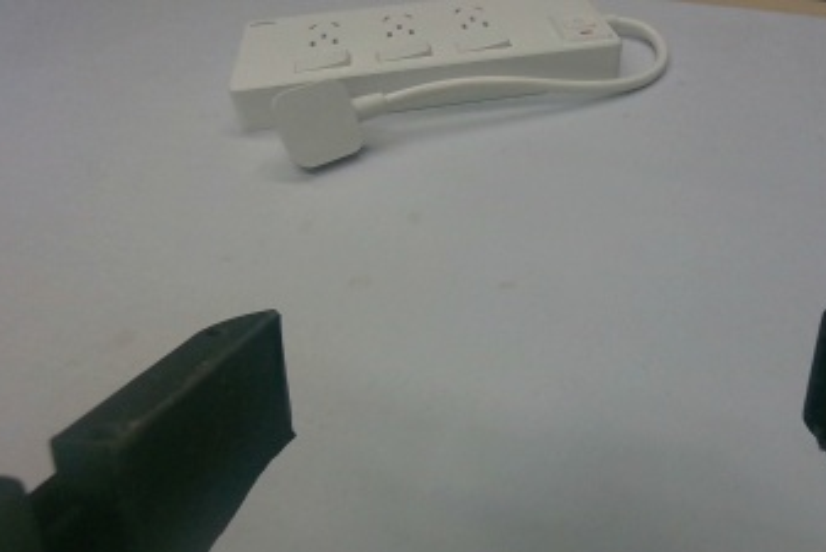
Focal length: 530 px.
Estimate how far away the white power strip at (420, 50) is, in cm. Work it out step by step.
Physical size ~ 20.9 cm
Edges: (231, 78), (607, 24)
Size in the image = sqrt((607 - 231)**2 + (78 - 24)**2) = 380 px
Depth = focal length * physical size / size in the image = 530 * 20.9 / 380 = 29.1 cm
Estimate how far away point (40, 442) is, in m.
0.168
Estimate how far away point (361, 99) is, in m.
0.261
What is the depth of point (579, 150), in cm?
26.9
